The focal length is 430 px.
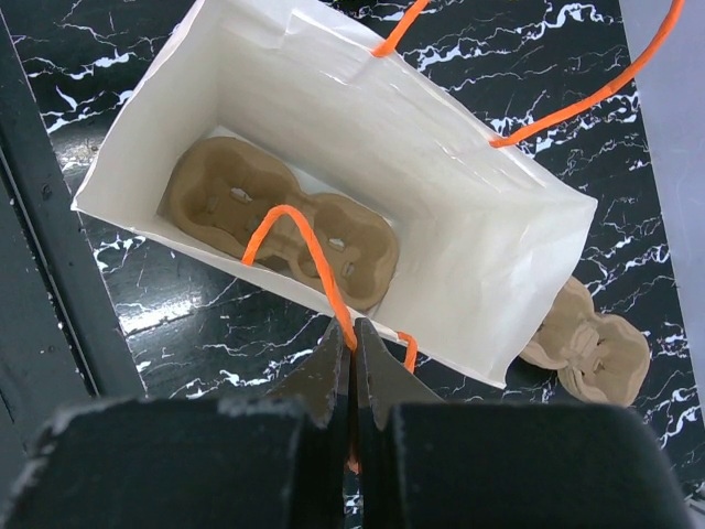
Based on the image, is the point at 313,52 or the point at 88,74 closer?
the point at 313,52

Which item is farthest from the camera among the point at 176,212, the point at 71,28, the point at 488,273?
the point at 71,28

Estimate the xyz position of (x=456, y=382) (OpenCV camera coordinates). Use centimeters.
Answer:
(11.9, 13.6, 51.5)

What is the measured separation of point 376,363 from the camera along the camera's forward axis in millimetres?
94

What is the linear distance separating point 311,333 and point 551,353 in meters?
0.271

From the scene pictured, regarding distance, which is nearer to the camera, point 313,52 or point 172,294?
point 313,52

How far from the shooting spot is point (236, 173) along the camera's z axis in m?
0.373

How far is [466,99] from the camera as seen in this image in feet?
1.660

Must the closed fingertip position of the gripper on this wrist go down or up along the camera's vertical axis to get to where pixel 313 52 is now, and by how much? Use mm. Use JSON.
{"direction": "up", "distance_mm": 124}

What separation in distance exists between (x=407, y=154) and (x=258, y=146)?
174 mm

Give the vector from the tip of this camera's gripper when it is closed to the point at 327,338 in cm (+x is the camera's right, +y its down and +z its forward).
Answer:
(-0.6, 0.0, -3.1)

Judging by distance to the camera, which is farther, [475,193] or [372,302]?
[372,302]

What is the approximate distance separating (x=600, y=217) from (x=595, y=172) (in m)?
0.061

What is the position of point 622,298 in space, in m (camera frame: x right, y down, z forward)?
(0.372, 0.040, 0.597)

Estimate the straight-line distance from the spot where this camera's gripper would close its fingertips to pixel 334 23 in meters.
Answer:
0.131

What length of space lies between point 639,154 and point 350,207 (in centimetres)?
45.8

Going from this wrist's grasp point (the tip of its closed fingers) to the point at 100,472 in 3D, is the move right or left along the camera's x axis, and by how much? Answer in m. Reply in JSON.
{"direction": "left", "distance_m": 0.017}

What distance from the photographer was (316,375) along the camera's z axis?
0.092 m

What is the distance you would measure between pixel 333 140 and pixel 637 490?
303 millimetres

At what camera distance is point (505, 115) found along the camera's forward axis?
1.720 feet

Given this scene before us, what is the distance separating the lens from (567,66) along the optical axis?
55.2 cm

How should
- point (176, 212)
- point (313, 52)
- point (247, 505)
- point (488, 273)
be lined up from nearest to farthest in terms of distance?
point (247, 505), point (313, 52), point (488, 273), point (176, 212)

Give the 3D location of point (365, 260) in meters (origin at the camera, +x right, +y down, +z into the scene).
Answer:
(0.008, -0.008, 0.419)

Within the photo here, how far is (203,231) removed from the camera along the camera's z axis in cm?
35.6

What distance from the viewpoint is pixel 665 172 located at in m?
0.594

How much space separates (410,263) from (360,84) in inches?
7.90

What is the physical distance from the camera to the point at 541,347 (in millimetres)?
468
